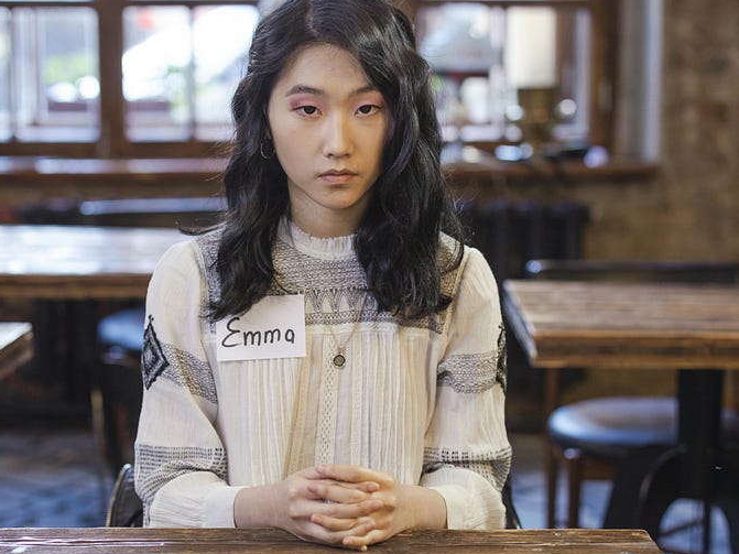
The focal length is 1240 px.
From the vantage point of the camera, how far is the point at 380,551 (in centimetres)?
123

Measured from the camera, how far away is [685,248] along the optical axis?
4601 mm

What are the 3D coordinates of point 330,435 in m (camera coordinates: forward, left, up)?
(1.57, 0.05, -0.20)

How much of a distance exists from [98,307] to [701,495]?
2657 mm

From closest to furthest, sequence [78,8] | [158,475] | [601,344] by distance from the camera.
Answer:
[158,475], [601,344], [78,8]

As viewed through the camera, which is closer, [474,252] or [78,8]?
[474,252]

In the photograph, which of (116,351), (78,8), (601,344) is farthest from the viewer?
(78,8)

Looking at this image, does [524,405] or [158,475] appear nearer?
[158,475]

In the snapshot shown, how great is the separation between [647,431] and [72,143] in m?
2.77

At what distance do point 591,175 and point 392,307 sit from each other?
3118 mm

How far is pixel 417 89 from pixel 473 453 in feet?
1.53

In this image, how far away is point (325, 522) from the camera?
1259mm

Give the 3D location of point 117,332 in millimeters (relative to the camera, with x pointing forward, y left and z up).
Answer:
(3537, 727, -159)

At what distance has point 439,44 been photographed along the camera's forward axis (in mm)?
4807

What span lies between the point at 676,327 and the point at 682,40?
7.94 ft

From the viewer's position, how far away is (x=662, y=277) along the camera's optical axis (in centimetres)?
316

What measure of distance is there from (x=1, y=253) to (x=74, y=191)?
132 cm

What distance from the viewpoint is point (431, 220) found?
1611 mm

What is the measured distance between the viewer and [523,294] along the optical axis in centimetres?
275

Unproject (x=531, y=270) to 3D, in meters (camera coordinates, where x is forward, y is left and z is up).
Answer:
(3.19, -0.42, 0.02)

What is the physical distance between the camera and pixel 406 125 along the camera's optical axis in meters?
1.54

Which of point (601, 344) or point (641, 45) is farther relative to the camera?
point (641, 45)

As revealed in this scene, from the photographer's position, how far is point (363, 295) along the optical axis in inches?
62.5
